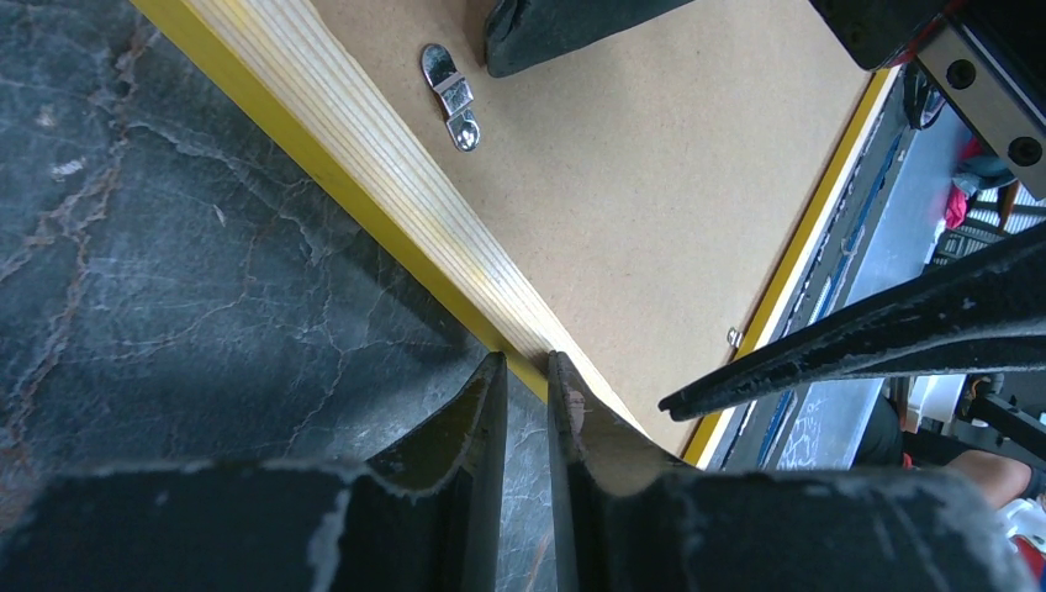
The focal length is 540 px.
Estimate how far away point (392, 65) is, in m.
0.105
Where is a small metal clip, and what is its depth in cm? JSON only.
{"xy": [448, 83], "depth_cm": 11.2}
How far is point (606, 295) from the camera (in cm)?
17.7
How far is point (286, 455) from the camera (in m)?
0.118
